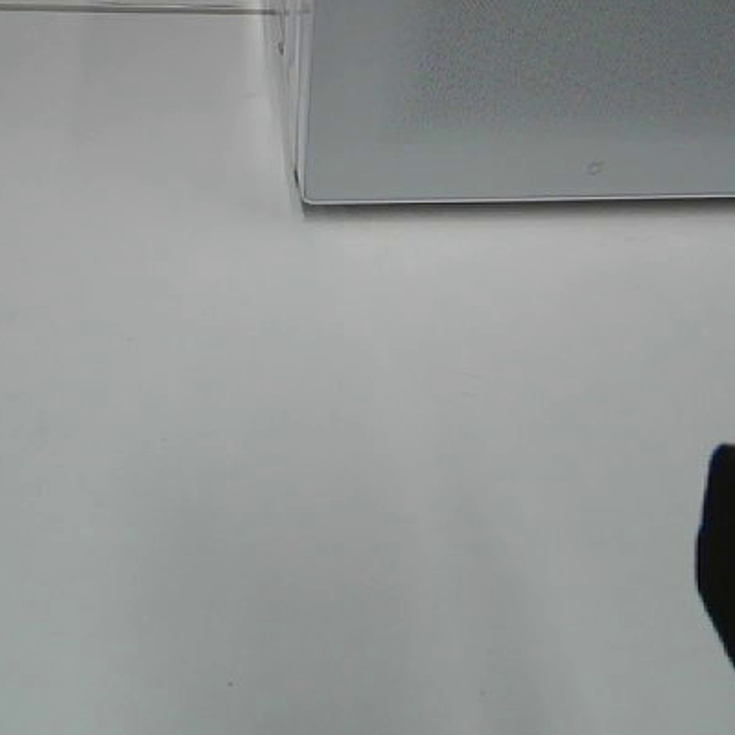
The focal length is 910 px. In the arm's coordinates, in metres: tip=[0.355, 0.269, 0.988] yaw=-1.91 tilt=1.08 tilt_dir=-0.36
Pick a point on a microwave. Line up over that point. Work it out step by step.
Microwave: at (494, 39)
Spot straight below the gripper: below the image
Gap right in the image ≈ 0.087 m
Gap up in the image ≈ 0.337 m
Image right, in the arm's axes = (cos(yaw), sin(yaw)) = (cos(-1.91), sin(-1.91)) = (-0.333, -0.943)
Image up, in the arm's axes = (-sin(yaw), cos(yaw)) = (0.943, -0.333)
Move = gap right * image right + gap up * image up = 0.087 * (-0.333, -0.943) + 0.337 * (0.943, -0.333) = (0.289, -0.194) m
New position = tip + move = (0.355, 0.269) + (0.289, -0.194) = (0.644, 0.075) m
Length of the move = sqrt(0.289^2 + (-0.194)^2) = 0.348 m
Lined up before the move (within 0.02 m)? 0.348 >= 0.02, so no
